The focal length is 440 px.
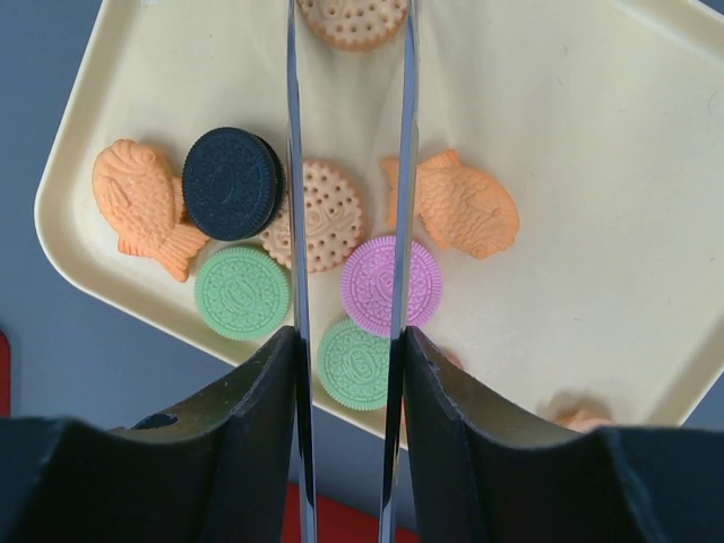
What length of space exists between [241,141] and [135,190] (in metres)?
0.051

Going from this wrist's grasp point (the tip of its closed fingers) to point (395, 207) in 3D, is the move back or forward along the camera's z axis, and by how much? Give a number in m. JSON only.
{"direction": "forward", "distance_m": 0.046}

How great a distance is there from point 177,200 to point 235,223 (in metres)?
0.032

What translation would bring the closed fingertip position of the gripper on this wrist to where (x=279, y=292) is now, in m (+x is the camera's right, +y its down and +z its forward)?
(-0.033, -0.012, 0.052)

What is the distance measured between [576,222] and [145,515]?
0.199m

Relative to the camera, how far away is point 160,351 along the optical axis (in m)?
0.220

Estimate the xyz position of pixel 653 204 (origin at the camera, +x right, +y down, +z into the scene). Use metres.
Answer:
(0.129, -0.032, 0.195)

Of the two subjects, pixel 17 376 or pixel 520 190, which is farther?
pixel 17 376

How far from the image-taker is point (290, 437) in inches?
4.49

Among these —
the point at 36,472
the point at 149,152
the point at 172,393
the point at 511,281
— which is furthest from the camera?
the point at 172,393

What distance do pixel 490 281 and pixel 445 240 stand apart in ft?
0.110

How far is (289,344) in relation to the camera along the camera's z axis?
0.403 ft

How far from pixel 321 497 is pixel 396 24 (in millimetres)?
229

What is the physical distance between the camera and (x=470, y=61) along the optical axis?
184mm

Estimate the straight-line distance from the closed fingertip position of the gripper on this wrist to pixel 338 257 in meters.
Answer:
0.053

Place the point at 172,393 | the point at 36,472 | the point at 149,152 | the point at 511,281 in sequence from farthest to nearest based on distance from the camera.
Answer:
the point at 172,393 → the point at 511,281 → the point at 149,152 → the point at 36,472

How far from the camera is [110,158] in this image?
0.181 meters

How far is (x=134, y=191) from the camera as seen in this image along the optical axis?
184mm

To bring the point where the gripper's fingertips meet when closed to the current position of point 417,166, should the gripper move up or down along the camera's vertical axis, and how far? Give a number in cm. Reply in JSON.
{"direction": "up", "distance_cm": 6.5}

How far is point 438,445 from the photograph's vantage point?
0.081 metres

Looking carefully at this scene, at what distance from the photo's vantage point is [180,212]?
7.55 inches

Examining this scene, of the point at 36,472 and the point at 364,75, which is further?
the point at 364,75

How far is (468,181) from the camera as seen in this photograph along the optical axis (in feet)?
0.588

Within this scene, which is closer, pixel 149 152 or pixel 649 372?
pixel 149 152

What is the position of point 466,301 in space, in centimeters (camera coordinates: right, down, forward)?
(4.9, 1.2, 20.7)

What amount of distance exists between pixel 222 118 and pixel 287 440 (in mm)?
142

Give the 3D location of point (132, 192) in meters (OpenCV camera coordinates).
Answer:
(-0.096, -0.034, 0.184)
